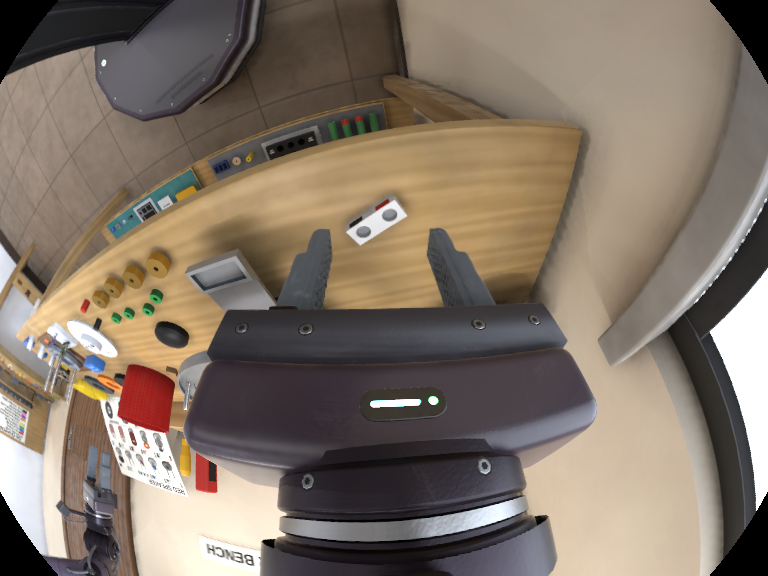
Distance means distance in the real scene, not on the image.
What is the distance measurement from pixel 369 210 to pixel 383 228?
0.058ft

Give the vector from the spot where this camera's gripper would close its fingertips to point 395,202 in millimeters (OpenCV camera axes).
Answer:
(11, -32, 18)

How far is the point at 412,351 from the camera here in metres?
0.066

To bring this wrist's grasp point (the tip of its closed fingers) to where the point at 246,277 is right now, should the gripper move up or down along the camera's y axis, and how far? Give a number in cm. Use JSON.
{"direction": "down", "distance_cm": 2.1}

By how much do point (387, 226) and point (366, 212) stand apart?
0.019m

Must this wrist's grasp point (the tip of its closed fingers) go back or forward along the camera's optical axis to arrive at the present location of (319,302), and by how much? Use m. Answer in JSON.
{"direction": "back", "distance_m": 0.045}

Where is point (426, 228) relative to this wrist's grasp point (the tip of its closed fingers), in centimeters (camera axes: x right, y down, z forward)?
(3.9, -2.2, 5.5)

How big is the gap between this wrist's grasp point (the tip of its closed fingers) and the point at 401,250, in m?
0.073

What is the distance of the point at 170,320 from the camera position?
0.250 m

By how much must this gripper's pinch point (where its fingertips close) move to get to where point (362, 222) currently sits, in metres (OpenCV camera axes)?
(-0.013, -0.019, 0.027)

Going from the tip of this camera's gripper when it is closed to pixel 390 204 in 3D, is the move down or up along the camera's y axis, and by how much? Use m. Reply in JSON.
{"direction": "up", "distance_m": 0.031}

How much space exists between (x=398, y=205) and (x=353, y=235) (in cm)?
4.1

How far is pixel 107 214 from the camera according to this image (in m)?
0.608

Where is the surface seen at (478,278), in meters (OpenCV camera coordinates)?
(0.043, -0.004, 0.115)

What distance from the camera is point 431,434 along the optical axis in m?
0.048

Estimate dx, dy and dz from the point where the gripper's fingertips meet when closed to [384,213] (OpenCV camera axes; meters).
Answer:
(0.003, -0.027, 0.030)

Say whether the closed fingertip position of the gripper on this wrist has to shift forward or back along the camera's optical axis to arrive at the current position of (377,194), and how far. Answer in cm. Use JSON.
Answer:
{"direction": "forward", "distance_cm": 2.3}

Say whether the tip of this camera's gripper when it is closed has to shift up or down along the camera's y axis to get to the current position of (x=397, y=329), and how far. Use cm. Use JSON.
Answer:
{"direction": "down", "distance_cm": 4.0}

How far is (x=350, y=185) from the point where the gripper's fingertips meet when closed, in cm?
5.0

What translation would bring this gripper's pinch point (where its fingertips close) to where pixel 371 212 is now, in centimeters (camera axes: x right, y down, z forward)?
(-0.7, -2.6, 2.5)
